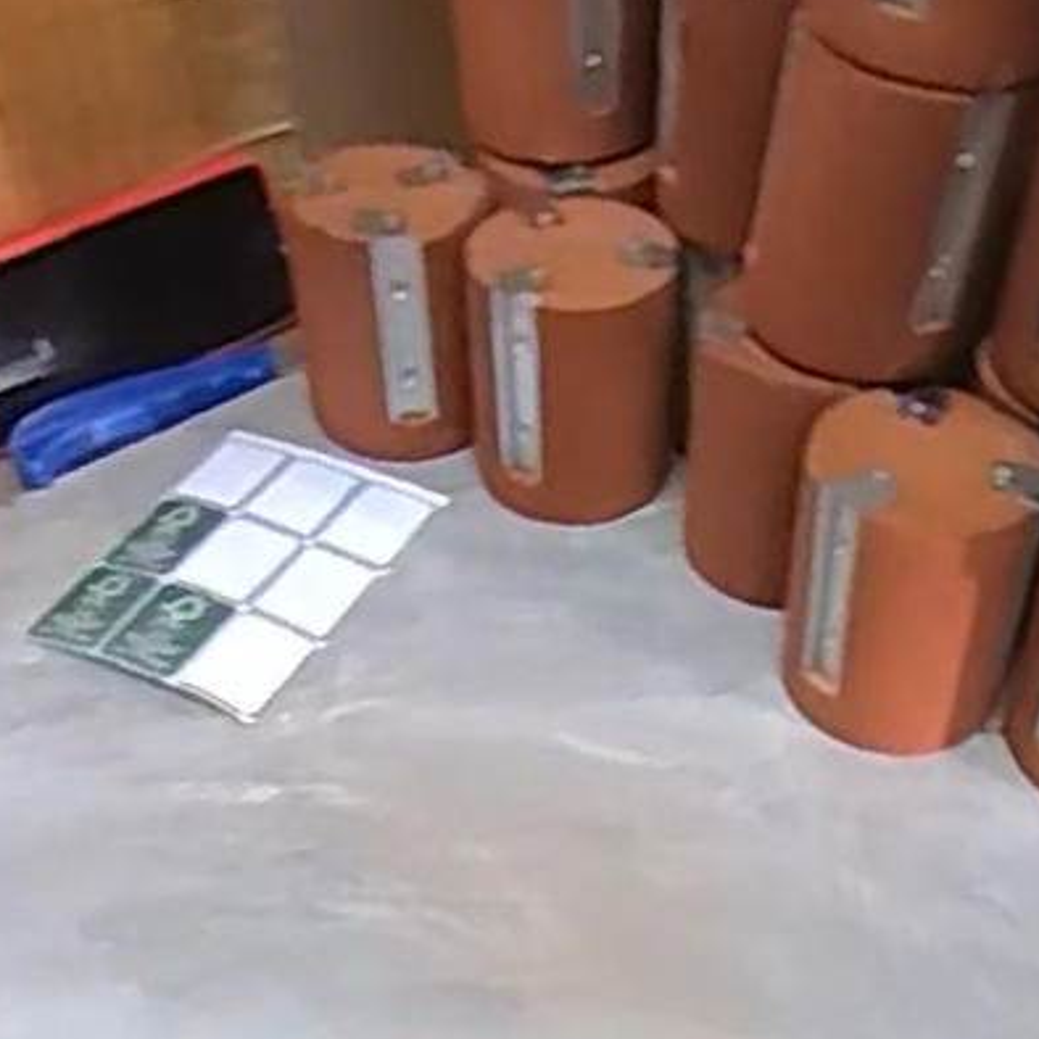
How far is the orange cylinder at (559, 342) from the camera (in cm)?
64.2
